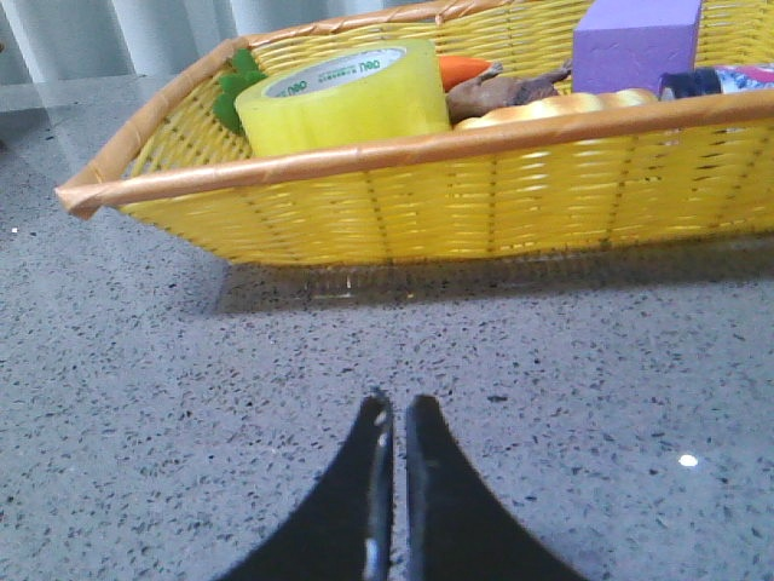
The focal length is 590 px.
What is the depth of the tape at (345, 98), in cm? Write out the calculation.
Real size ≈ 10.8 cm
Edge pixels: (237, 111), (442, 82)
Apparent size = √((442 − 237)² + (111 − 82)²) = 207 px
Distance = focal length × real size ÷ apparent size = 590 × 10.8 ÷ 207 = 30.8 cm
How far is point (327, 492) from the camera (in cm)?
8.1
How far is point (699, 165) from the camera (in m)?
0.205
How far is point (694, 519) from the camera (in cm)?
15.0
